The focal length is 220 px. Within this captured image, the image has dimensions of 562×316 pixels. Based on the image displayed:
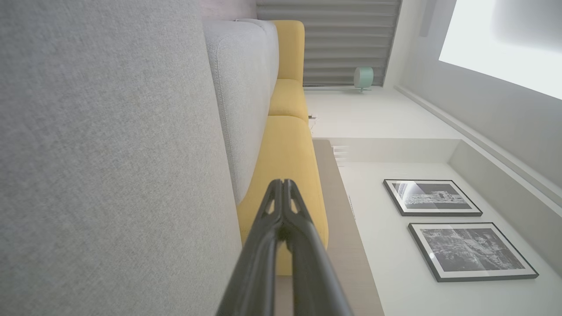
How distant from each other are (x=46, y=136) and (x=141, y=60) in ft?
0.332

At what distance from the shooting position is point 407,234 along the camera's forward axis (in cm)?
145.6

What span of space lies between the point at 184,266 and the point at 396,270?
53.62 inches

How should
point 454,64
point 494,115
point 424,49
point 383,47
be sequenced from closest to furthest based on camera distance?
point 494,115
point 454,64
point 424,49
point 383,47

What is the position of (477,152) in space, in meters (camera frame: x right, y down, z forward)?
(1.761, -0.133, 1.856)

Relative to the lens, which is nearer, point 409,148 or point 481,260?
point 481,260

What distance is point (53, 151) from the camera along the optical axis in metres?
0.112

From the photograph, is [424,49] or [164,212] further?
[424,49]

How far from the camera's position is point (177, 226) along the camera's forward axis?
23.3cm

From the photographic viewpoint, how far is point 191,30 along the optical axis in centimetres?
27.9

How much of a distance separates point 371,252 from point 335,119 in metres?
1.539

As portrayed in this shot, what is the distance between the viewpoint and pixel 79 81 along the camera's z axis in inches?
4.89

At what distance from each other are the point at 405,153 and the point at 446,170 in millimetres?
439

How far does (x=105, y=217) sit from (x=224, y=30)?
628 mm

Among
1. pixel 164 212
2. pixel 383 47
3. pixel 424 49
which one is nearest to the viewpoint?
pixel 164 212

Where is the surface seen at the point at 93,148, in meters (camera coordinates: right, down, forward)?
(-0.121, -0.012, 0.135)

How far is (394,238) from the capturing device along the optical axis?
56.38 inches

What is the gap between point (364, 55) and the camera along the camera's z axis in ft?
11.259

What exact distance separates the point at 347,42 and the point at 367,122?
175.8 cm

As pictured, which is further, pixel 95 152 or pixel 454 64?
pixel 454 64

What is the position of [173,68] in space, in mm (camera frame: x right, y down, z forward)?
(-115, -106, 228)

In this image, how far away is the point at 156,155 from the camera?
7.84 inches

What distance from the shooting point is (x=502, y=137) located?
1837 millimetres
